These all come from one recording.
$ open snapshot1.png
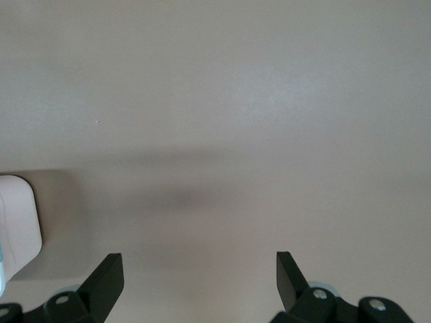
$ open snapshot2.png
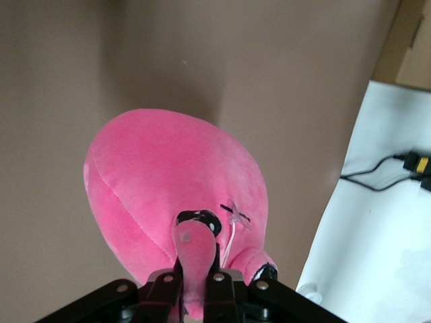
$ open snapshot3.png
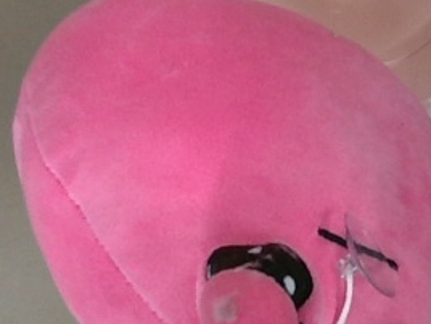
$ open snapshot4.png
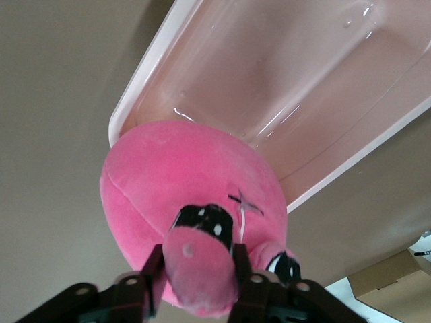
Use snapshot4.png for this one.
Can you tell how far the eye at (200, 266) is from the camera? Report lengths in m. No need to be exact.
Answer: 0.13
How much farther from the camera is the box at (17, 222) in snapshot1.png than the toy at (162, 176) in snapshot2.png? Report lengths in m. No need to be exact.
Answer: 0.28
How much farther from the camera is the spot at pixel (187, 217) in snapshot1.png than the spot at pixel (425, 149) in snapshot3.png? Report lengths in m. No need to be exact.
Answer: 0.36
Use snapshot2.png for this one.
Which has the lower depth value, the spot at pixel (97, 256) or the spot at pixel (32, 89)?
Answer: spot at pixel (32, 89)
